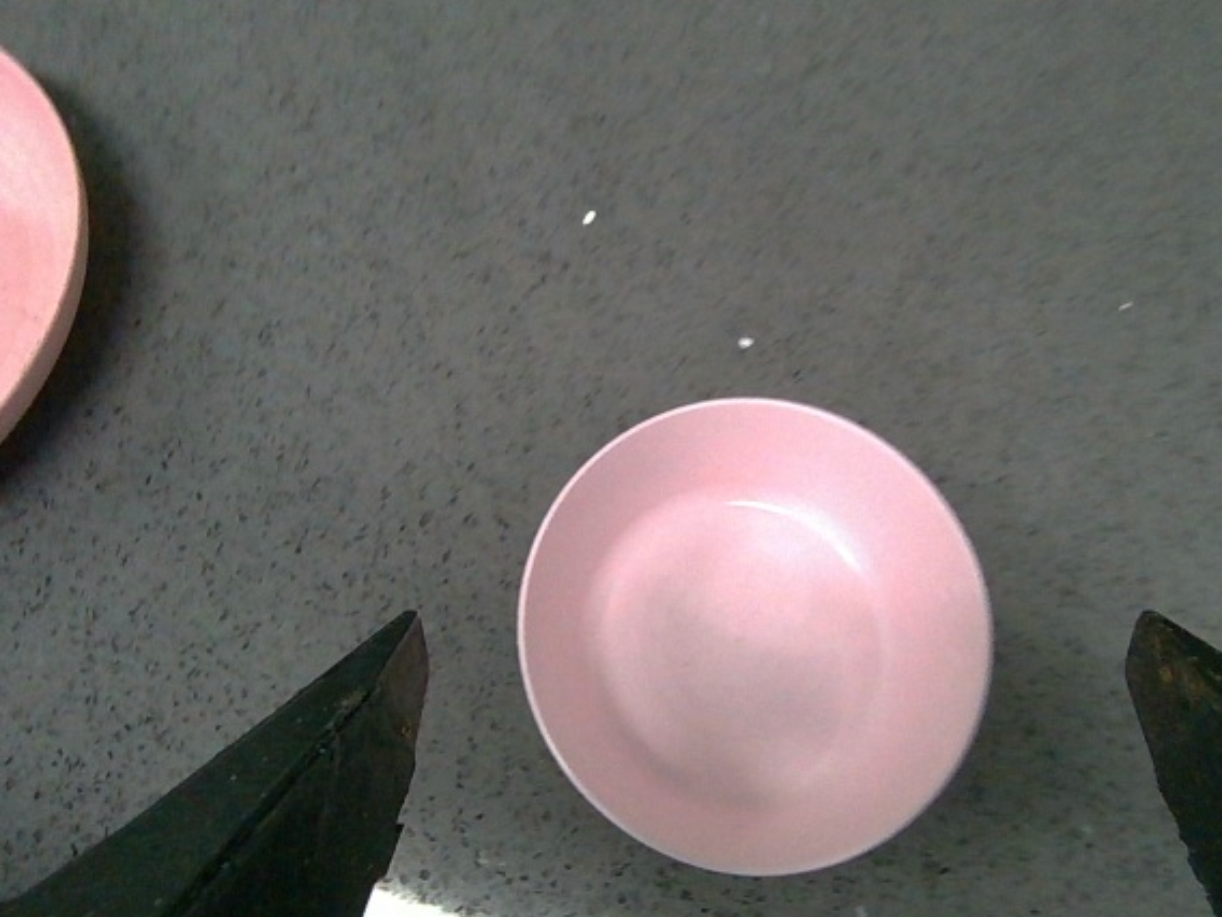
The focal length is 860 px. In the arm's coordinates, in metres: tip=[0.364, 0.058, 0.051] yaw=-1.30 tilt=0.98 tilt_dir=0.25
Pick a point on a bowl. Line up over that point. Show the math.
Bowl: pixel (758, 638)
Where the gripper would land: (691, 764)
Error right in the image ≈ 0.020 m
Error up in the image ≈ 0.037 m
Image right, in the arm's axes = (cos(yaw), sin(yaw)) = (cos(-1.30), sin(-1.30)) = (0.267, -0.964)
Image up, in the arm's axes = (-sin(yaw), cos(yaw)) = (0.964, 0.267)
Move = error right · image right + error up · image up = 0.020 · (0.267, -0.964) + 0.037 · (0.964, 0.267) = (0.041, -0.009) m
New position = tip + move = (0.364, 0.058) + (0.041, -0.009) = (0.405, 0.049) m
Distance to move = √(0.041² + (-0.009)²) = 0.042 m
Lined up already (within 0.02 m)? 0.042 ≥ 0.02, so no
